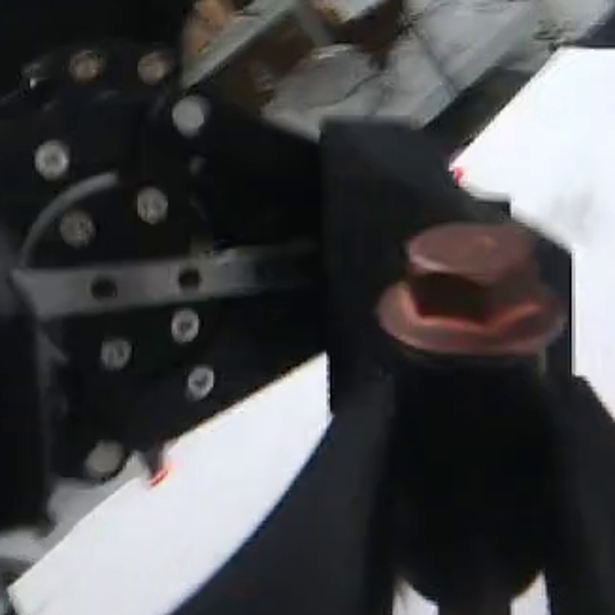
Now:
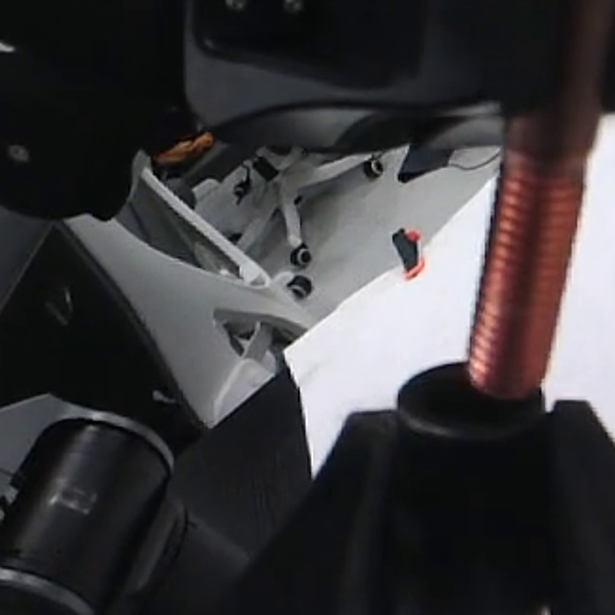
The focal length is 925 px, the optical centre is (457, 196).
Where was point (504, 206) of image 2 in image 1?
moved
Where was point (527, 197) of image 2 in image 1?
moved
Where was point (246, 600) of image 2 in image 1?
on the gripper
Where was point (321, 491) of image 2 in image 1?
on the gripper
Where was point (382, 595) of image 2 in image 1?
on the gripper
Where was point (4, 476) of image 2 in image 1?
out of view
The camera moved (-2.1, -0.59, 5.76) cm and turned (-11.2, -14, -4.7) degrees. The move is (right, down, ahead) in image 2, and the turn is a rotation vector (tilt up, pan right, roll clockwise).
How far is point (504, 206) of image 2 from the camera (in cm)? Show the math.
Same point in image 1: it moved, so can't triangulate
Depth by eye ≈ 9.3 cm
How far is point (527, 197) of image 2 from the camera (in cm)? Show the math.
Same point in image 1: it moved, so can't triangulate
Depth by eye ≈ 9.1 cm
